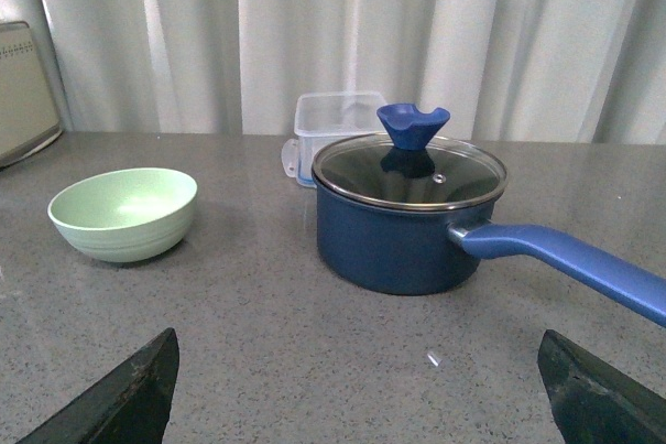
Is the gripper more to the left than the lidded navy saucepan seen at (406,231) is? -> Yes.
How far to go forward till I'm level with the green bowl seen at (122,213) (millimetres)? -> Estimated 351 mm.
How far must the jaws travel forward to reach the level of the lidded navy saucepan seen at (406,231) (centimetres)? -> The lidded navy saucepan seen at (406,231) is 22.3 cm ahead.
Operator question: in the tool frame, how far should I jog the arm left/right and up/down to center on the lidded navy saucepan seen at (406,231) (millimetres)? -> The sideways and vertical offset from the gripper's axis to the lidded navy saucepan seen at (406,231) is 63 mm to the right and 94 mm down.
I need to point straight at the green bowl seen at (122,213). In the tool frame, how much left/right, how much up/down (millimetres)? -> The sideways and vertical offset from the gripper's axis to the green bowl seen at (122,213) is 218 mm to the left and 141 mm down.
